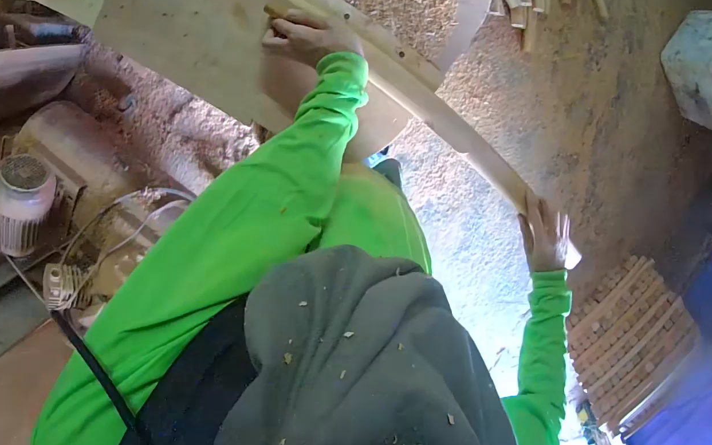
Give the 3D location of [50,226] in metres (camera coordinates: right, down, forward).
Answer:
(-0.841, 0.011, 0.708)

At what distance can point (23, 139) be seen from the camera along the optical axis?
2.263 ft

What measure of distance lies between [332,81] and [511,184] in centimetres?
31.0

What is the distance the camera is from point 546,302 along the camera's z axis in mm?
493

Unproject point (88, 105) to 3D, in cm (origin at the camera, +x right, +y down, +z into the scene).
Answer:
(-118.5, -55.1, 118.9)

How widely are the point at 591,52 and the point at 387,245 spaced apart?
1.427 meters

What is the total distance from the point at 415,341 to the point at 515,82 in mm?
1317

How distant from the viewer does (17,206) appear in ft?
1.784

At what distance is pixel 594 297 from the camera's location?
164.5 centimetres

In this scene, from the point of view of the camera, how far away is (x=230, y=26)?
0.437 meters

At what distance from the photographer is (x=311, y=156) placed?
14.09 inches

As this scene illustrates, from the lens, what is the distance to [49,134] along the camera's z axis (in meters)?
0.731

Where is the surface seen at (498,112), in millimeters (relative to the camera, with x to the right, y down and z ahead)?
(577, -425, 1263)

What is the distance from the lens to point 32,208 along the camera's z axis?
57.4 centimetres

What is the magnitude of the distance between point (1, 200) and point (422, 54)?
3.142 feet

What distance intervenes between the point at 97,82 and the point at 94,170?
713 mm

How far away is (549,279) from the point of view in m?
0.517
